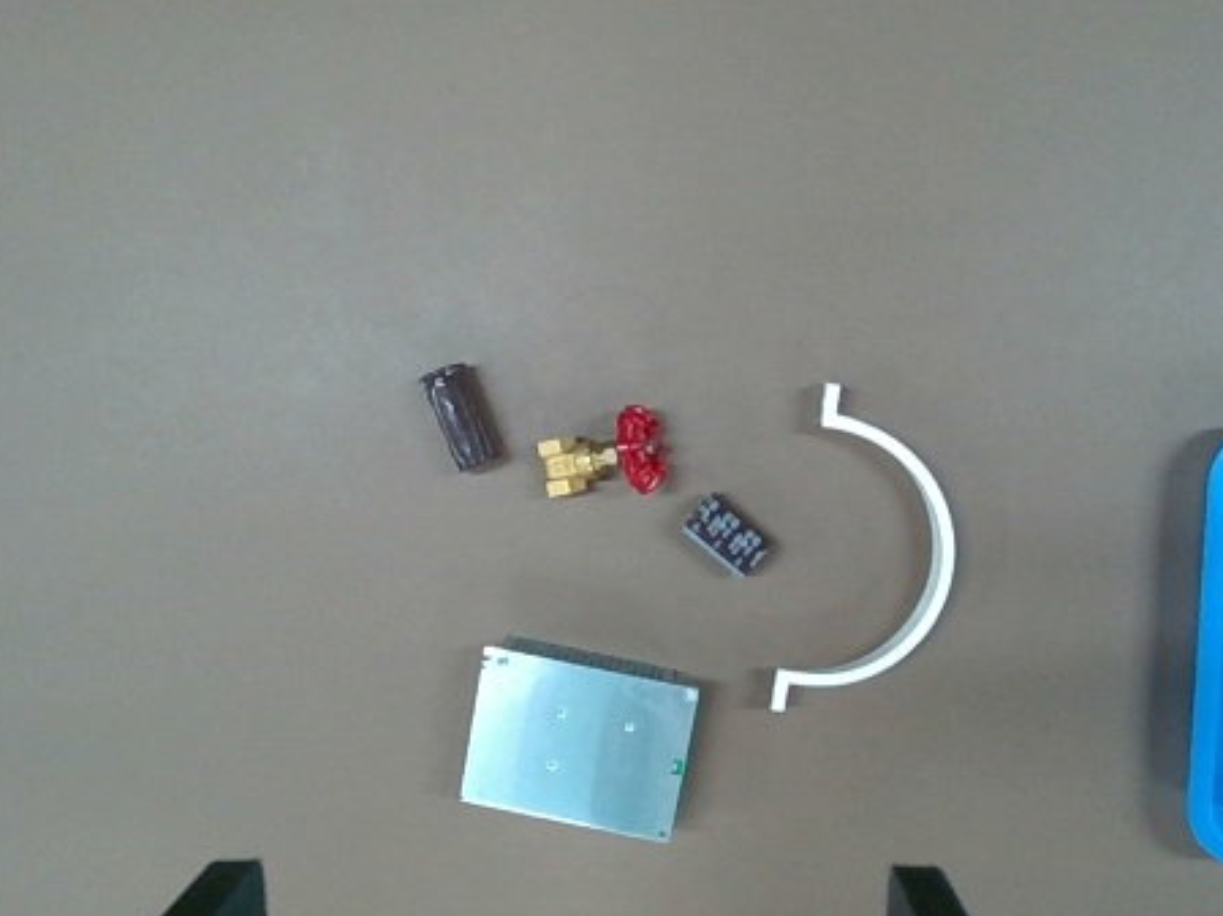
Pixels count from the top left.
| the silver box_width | 13.0 cm. |
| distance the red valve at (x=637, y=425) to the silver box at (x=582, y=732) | 18.5 cm. |
